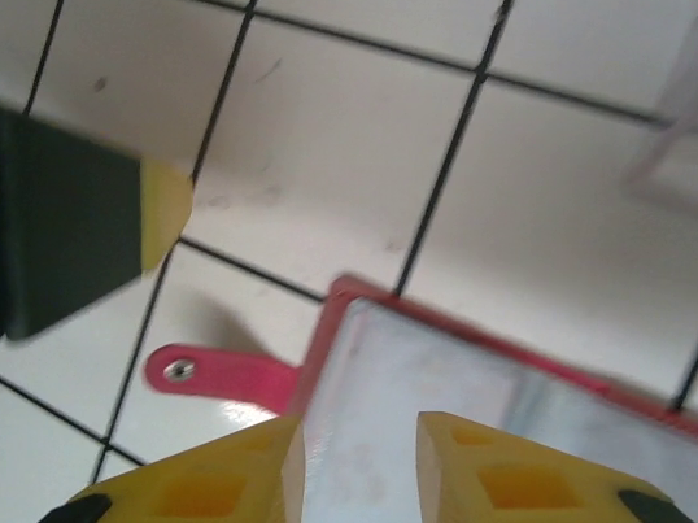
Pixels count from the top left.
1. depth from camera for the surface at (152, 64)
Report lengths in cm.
22.4 cm
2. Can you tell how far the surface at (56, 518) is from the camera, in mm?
61 mm
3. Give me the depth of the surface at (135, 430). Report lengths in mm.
227 mm
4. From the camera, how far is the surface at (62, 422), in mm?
240 mm
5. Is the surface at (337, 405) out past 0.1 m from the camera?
yes
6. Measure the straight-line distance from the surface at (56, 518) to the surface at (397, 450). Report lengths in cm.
14.2 cm
